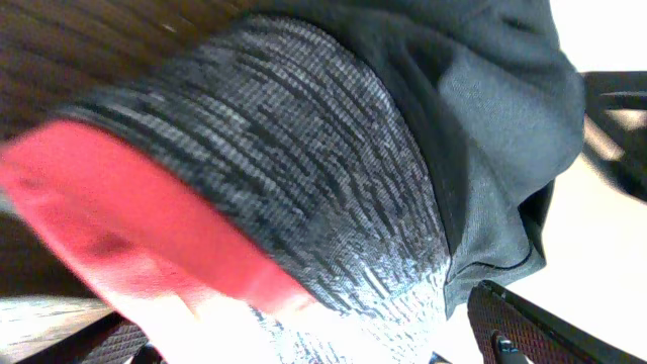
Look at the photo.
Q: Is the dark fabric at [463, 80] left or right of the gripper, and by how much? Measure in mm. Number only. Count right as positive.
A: +47
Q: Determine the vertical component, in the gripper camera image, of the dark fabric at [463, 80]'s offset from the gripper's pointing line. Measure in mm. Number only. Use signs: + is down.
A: -54
